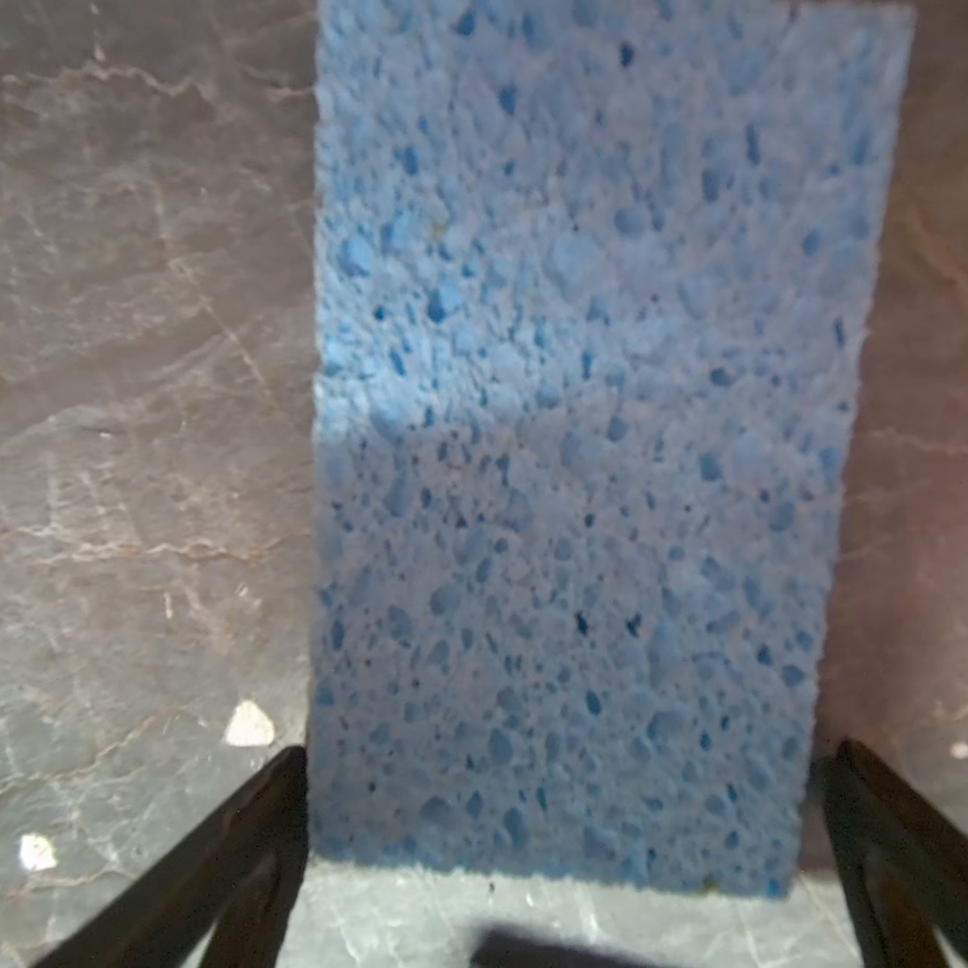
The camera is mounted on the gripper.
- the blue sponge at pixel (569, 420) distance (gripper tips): 60 mm
